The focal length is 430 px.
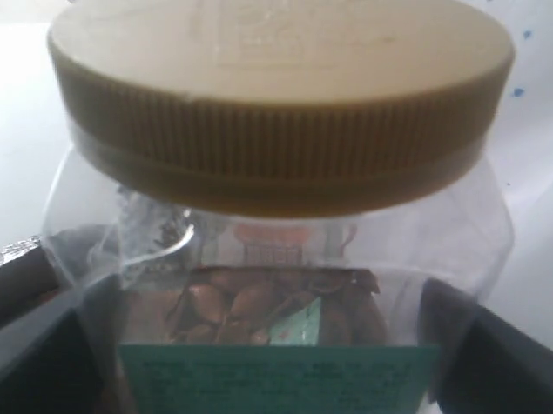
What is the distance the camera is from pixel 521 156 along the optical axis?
1.645 ft

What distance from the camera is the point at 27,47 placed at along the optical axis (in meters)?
0.886

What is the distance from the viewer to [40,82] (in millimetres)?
816

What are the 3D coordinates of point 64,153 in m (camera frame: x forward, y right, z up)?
(0.697, -0.344, 0.087)

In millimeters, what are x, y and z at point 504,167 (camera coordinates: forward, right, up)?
(519, 274, 48)

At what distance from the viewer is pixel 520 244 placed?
52.5 cm

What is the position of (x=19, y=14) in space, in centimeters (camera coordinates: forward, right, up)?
(95.4, -57.7, 43.4)

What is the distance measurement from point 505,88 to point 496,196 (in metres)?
0.128

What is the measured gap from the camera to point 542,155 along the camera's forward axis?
484mm

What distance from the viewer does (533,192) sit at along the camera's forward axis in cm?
50.0

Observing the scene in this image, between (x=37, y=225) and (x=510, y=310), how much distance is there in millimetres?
626

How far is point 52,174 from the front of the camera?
25.85 inches

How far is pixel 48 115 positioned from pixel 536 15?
2.435ft

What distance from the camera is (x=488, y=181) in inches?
20.60

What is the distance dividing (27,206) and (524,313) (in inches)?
26.29

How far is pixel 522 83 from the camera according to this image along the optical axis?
0.479 meters

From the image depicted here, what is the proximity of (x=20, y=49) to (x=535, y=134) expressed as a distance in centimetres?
93.3
